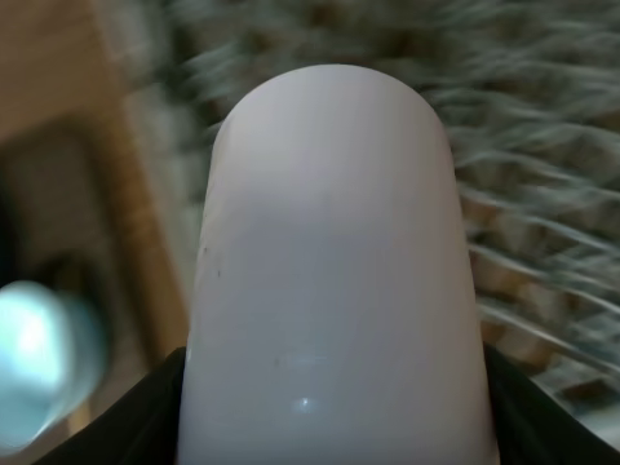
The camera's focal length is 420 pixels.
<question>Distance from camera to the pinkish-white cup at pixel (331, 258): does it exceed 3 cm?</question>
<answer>yes</answer>
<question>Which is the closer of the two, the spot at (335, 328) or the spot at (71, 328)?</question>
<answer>the spot at (335, 328)</answer>
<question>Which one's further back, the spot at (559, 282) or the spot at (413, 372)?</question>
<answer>the spot at (559, 282)</answer>
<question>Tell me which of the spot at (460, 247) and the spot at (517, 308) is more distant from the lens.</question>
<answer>the spot at (517, 308)</answer>
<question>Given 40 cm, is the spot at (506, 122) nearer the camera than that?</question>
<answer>yes</answer>
